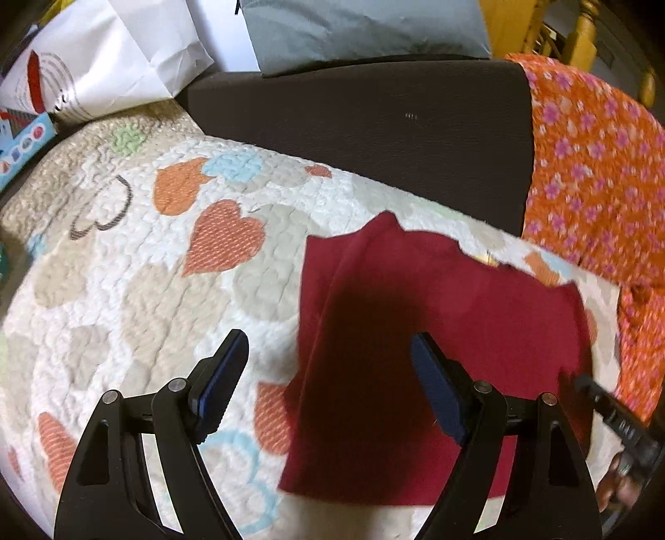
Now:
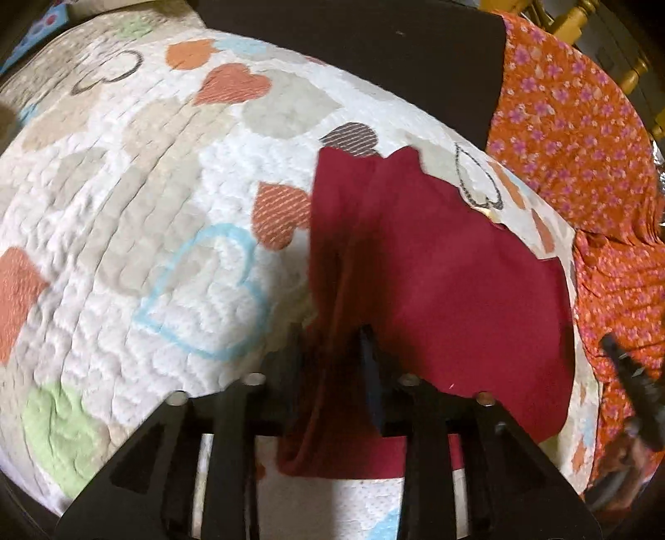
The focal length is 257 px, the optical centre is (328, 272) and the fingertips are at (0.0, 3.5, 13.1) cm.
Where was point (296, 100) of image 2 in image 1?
[295, 253]
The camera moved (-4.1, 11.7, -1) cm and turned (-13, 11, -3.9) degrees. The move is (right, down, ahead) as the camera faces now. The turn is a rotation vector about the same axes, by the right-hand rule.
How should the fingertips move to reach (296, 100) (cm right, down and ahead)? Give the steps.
In image 1: (295, 253)
Lens distortion: too large to triangulate
Depth by eye ≈ 24.1 cm
Right of the camera ≈ -3.7 cm
Down from the camera ≈ -19.4 cm
Offset = (right, down, depth) - fingertips = (-3.7, -19.4, 24.1) - (0.0, 3.5, 13.1) = (-3.7, -22.9, 11.0) cm
Would closing now pinch that exact spot? no
